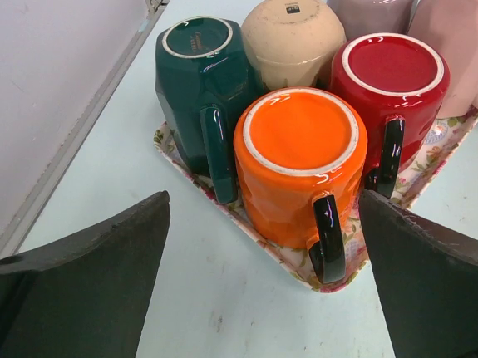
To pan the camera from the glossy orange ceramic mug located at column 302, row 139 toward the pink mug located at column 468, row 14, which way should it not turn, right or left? Left.
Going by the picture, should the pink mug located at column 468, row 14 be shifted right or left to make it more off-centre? Right.
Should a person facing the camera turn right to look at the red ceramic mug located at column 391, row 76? No.
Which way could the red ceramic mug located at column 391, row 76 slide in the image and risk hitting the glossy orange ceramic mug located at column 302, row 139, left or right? Left.
